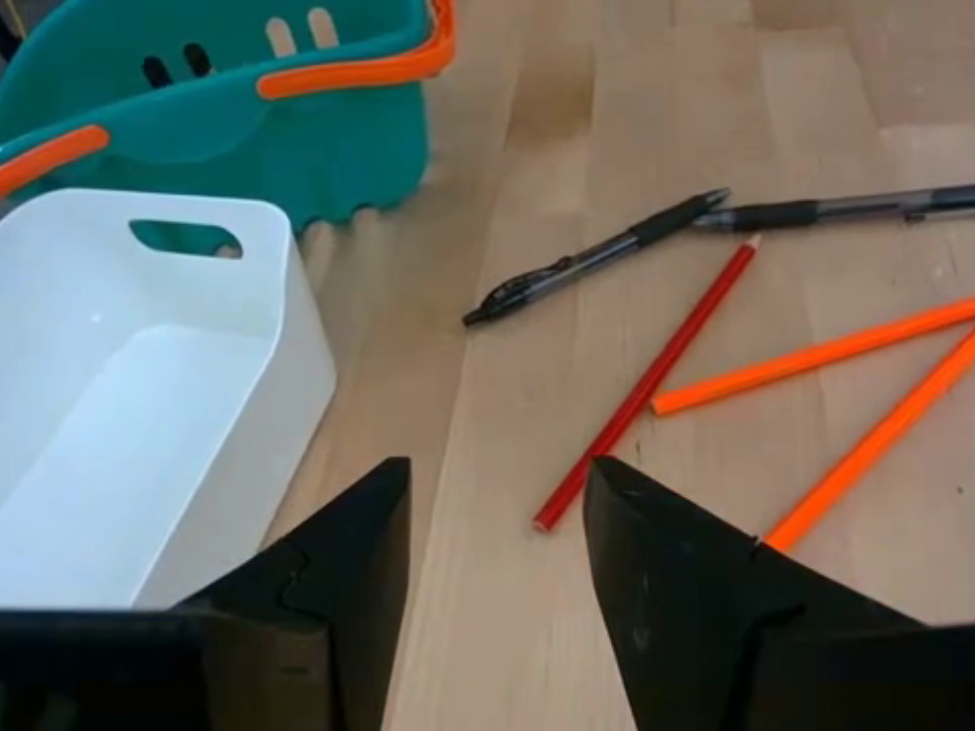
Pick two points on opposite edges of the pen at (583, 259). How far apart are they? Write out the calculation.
Real size ≈ 14.3 cm
Edge pixels: (463, 318), (728, 189)
Size in the image = √((728 − 463)² + (318 − 189)²) = 295 px
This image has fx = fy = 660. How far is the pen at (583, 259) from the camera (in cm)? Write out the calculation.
Distance from the camera = focal length × real size / size in the image = 660 × 14.3 / 295 = 32.0 cm
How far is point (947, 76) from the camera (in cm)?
34.0
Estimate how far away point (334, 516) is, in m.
0.079
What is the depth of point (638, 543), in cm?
8.3
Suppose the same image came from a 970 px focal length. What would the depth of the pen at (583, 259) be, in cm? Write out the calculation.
Distance from the camera = focal length × real size / size in the image = 970 × 14.3 / 295 = 47.0 cm
